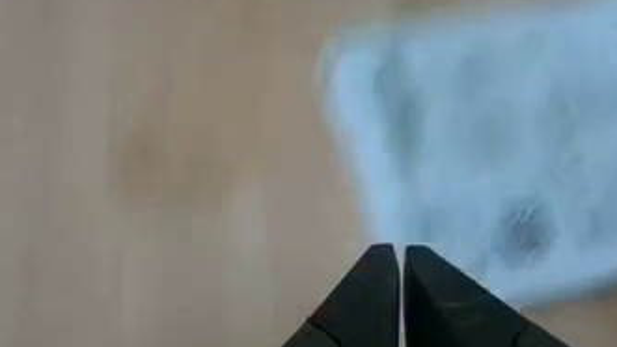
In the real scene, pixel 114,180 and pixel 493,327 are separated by 5 inches, point to point.
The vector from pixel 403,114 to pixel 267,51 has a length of 2 inches.
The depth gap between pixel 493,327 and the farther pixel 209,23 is 4 inches.
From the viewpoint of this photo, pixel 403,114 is 7 inches away.
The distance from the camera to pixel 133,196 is 7 inches.
